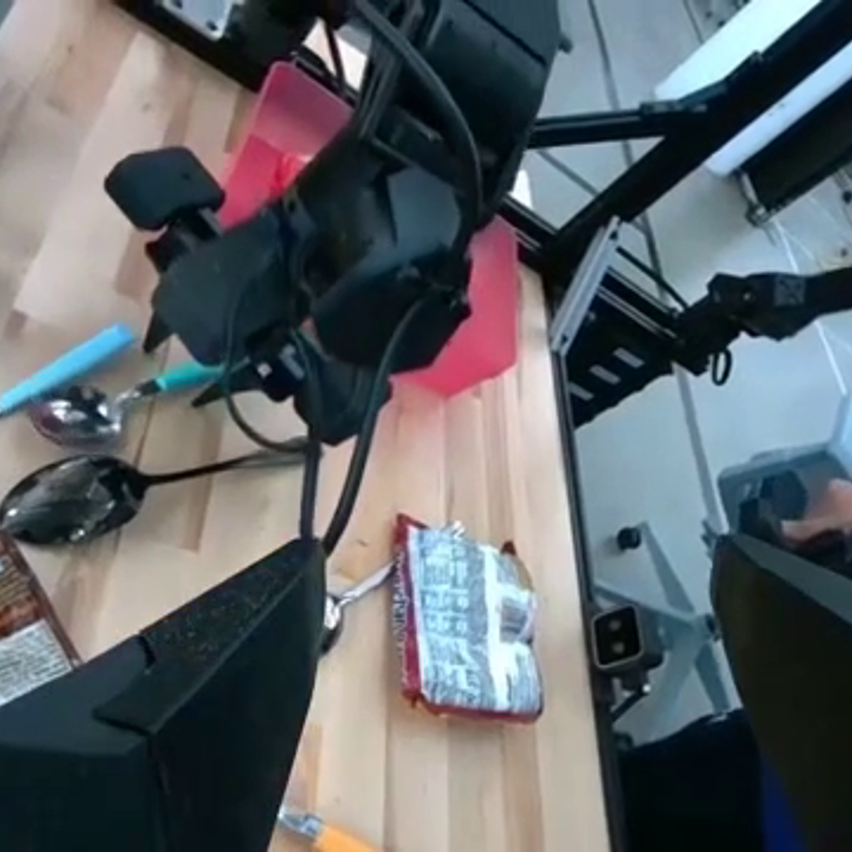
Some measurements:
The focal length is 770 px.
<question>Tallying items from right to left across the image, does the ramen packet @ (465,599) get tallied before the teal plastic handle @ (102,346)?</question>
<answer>yes</answer>
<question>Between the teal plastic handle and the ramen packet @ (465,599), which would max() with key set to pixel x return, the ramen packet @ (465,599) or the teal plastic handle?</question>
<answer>the ramen packet</answer>
